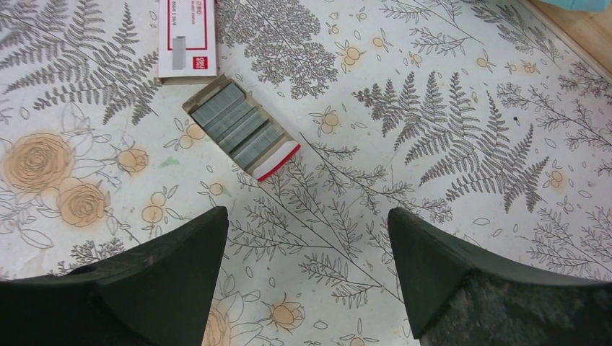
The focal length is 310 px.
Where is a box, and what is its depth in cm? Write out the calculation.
Pixel: (188, 47)
Endpoints: (159, 42), (215, 42)
Size in pixels = 215 - 159 = 56 px
Physical size ~ 3.8 cm
Distance = focal length * physical size / size in pixels = 310 * 3.8 / 56 = 21.0 cm
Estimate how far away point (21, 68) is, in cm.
20.9
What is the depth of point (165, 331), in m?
0.087
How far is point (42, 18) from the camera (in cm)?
22.0
